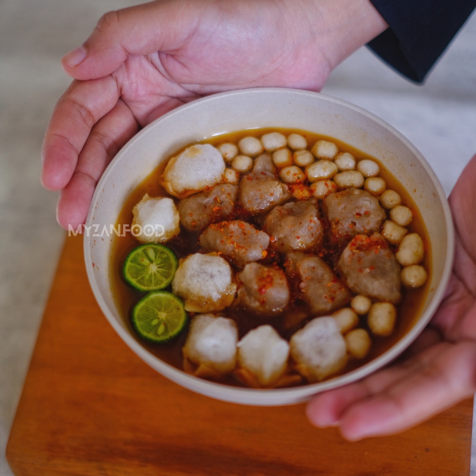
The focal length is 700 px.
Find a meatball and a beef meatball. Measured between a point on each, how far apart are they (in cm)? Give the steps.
Meatball: at (235, 241), depth ~ 34.8 cm
Beef meatball: at (371, 268), depth ~ 33.7 cm
Gap in the image plane ~ 6.7 cm
Depth gap = 34.8 - 33.7 = 1.1 cm
Straight-line distance = sqrt(gap in the image plane**2 + depth gap**2) = sqrt(6.7**2 + 1.1**2) = 6.8 cm
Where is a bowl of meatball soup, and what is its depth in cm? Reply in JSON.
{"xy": [269, 245], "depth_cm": 35.9}
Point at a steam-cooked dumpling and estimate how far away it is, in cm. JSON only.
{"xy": [204, 282], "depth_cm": 33.4}
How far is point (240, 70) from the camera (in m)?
0.401
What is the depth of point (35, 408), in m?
0.353
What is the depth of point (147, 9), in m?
0.370
